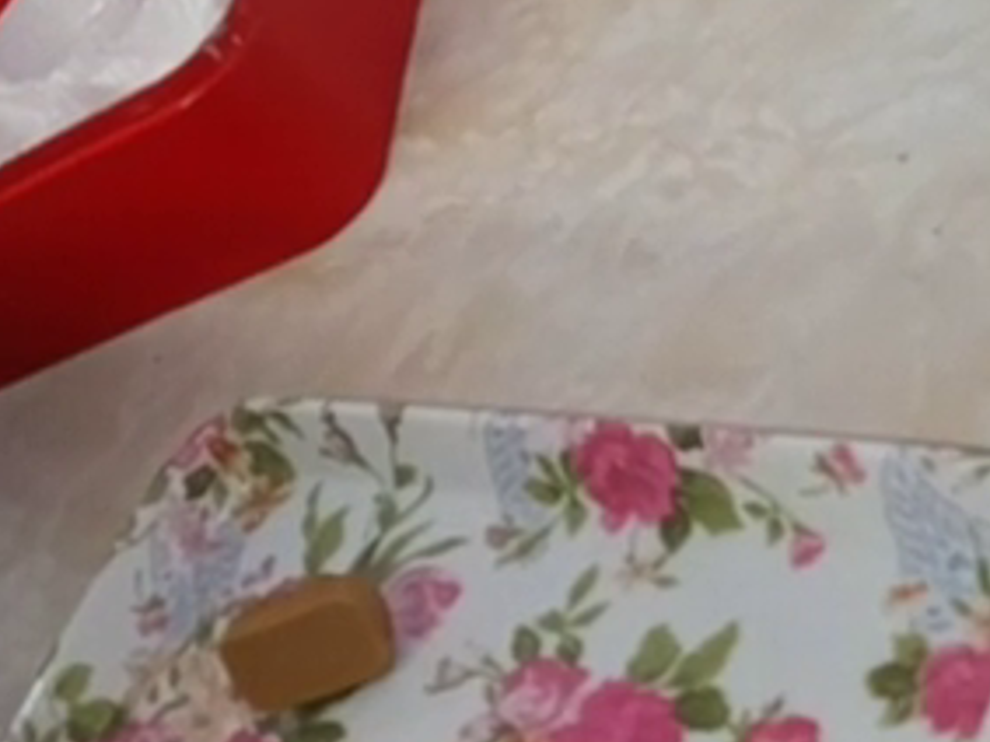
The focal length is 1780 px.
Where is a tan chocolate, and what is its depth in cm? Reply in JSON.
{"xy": [313, 642], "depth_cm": 32.9}
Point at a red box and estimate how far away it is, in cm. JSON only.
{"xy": [218, 173], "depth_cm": 42.0}
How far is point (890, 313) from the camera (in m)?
0.316
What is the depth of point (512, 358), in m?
0.371
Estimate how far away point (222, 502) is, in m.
0.392
